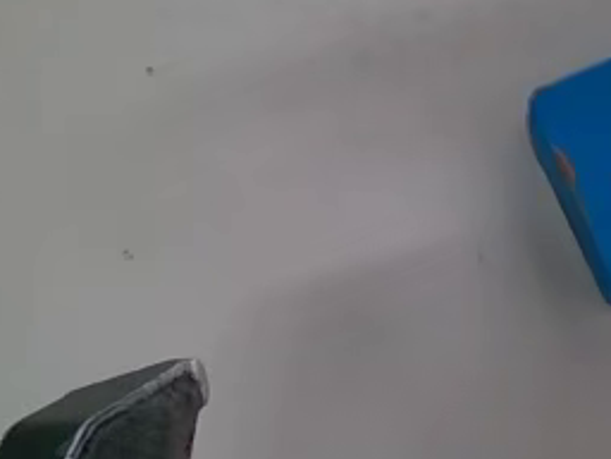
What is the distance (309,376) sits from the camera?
0.13 m

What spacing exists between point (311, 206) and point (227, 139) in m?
0.02

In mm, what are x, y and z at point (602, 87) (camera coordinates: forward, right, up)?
(125, 40, 19)

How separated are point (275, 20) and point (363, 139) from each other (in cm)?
2.4

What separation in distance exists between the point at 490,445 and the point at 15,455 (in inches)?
2.68

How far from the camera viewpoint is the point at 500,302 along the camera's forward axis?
0.13 metres

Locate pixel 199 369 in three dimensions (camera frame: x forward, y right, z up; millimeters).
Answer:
(103, -11, -15)

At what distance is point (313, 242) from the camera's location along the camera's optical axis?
13.7 cm

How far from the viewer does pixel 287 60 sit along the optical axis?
146 mm

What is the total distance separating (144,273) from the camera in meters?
0.14

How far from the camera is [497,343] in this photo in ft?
0.42

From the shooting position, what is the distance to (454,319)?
0.428ft

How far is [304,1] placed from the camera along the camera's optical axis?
148 millimetres

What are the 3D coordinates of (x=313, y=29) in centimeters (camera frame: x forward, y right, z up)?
(14.7, 0.2, 3.0)

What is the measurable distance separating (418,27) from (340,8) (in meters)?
0.01

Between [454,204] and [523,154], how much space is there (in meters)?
0.01

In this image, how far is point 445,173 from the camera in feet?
0.45

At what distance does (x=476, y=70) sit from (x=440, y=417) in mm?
52
